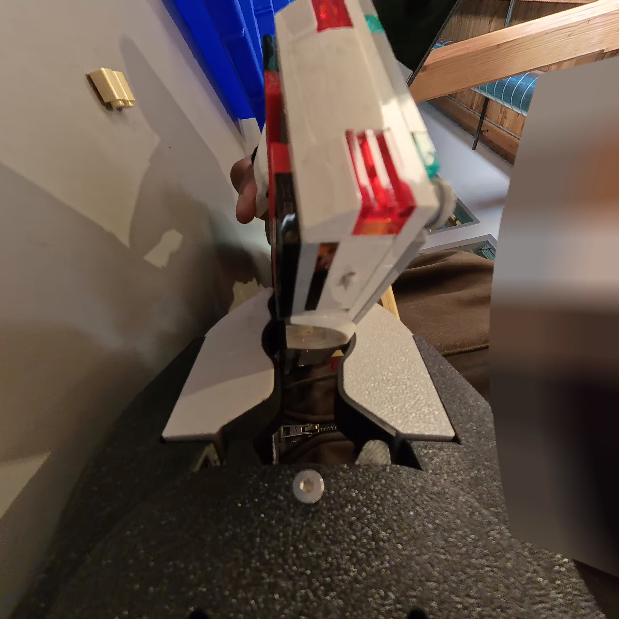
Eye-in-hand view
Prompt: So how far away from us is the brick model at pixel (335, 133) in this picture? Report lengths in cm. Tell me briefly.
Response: Looks like 4 cm.

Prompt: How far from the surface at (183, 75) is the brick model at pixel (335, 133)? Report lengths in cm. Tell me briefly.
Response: About 24 cm.

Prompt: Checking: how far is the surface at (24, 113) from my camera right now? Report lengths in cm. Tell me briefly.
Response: Close to 8 cm.

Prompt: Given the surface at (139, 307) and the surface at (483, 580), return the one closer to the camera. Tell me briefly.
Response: The surface at (483, 580), I think.

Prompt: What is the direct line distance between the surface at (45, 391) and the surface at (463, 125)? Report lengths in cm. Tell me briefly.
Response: About 476 cm, straight-line.

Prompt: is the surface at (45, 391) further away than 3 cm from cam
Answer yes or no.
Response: yes

